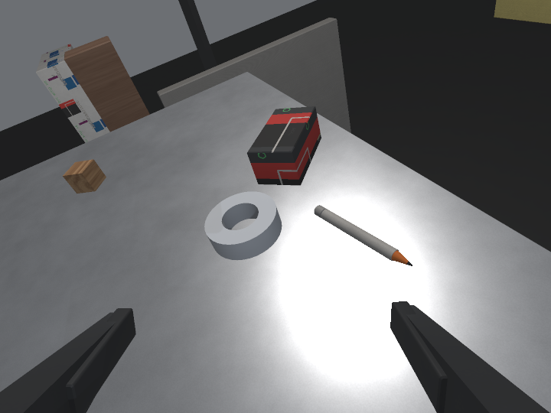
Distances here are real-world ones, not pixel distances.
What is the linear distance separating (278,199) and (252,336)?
133 millimetres

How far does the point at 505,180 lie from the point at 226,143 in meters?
1.539

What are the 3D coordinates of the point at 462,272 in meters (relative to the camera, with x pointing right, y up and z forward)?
(0.120, -0.042, 0.224)

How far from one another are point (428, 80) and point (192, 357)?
2573mm

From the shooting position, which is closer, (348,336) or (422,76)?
(348,336)

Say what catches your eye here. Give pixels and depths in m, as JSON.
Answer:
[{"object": "block", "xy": [84, 176], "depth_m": 0.408}, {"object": "pen", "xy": [361, 235], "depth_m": 0.256}, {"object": "box", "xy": [285, 146], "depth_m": 0.314}]

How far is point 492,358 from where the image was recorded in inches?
7.23

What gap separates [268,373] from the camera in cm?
20.7

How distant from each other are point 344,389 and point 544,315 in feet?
0.385

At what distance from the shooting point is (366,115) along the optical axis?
87.60 inches

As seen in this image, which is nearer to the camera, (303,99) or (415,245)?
(415,245)

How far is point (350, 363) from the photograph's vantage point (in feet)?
0.655

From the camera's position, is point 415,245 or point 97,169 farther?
point 97,169

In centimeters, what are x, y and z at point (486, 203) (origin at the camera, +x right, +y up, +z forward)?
(88.4, 1.1, 146.9)

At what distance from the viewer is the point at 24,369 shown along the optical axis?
254 mm

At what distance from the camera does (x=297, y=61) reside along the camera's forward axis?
1588 millimetres

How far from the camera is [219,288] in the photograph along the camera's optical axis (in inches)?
10.39

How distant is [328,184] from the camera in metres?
0.322
